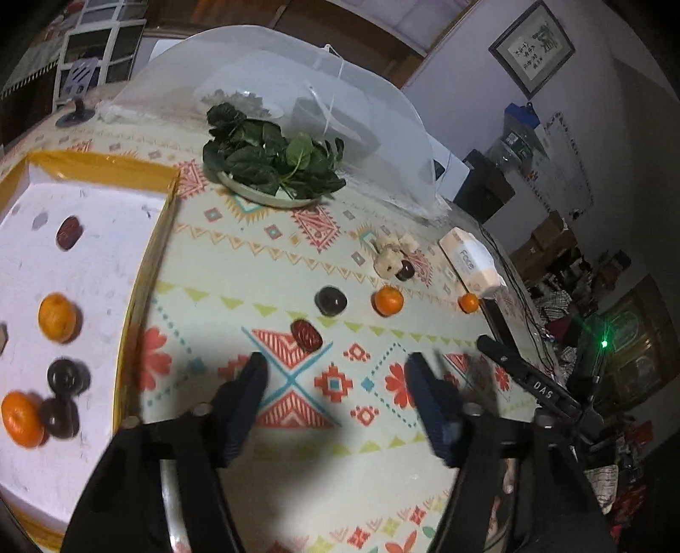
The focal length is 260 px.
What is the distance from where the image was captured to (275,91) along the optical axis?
40.3 centimetres

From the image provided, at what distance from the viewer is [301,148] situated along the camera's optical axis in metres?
0.288

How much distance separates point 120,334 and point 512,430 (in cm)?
22.4

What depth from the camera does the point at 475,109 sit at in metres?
1.159

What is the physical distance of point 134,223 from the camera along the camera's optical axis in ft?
0.606

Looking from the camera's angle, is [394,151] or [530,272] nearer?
[394,151]

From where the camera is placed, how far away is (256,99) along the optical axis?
16.21 inches

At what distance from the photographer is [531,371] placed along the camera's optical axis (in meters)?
0.172

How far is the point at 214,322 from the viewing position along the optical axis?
18.8 cm

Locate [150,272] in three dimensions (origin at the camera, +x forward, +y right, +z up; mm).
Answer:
(160, -141, 12)

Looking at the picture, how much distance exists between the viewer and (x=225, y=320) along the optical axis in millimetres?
194

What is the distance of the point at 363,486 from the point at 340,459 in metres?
0.032

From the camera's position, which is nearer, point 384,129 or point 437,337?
point 437,337

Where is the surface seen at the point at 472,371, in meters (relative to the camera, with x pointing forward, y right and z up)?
(0.329, 0.196, -0.120)

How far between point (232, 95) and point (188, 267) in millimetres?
423

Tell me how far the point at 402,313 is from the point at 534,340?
1.742 feet

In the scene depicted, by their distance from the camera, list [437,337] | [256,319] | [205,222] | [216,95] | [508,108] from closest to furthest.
[256,319] < [205,222] < [437,337] < [216,95] < [508,108]
